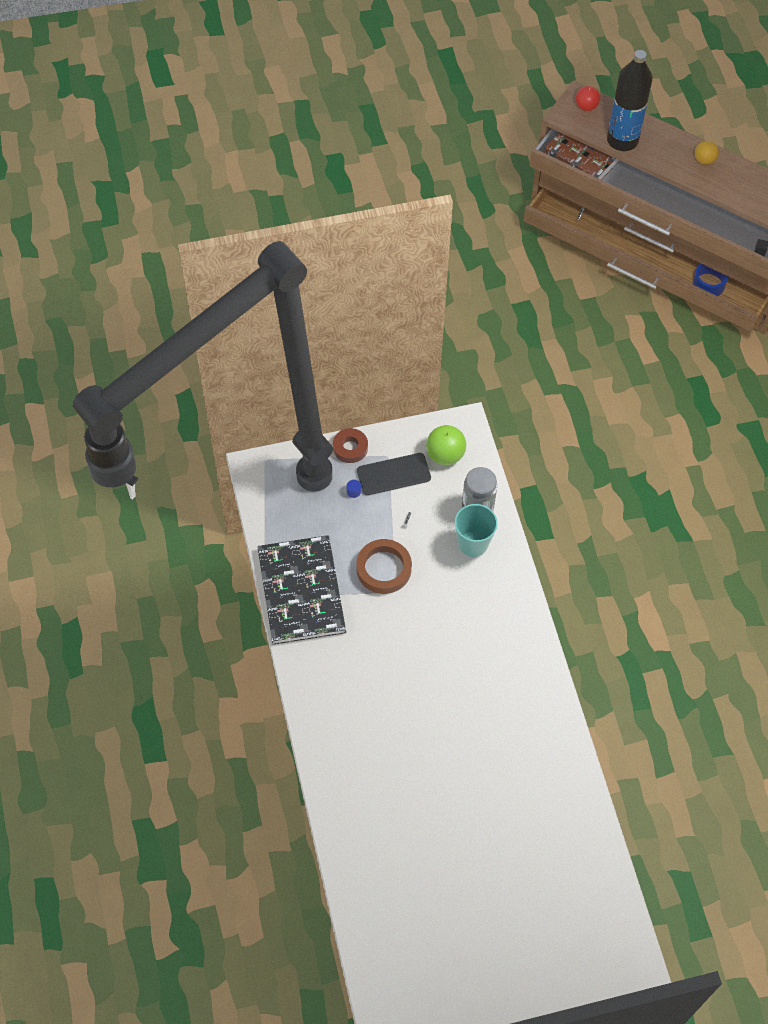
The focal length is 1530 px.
How far is the book @ (x=301, y=589) from me, looking through this camera? Measure in metres. Leave out the unit.
2.94
How far are point (x=71, y=671) and the book @ (x=301, y=589) from each other? Measure in metres. Leave out the unit.
1.15
How far is the jar @ (x=480, y=488) to the phone @ (x=393, y=473)? Measure in metres. Leave out the unit.
0.22
Distance of point (x=71, y=671) from camera < 8 m? Return a boolean.
true
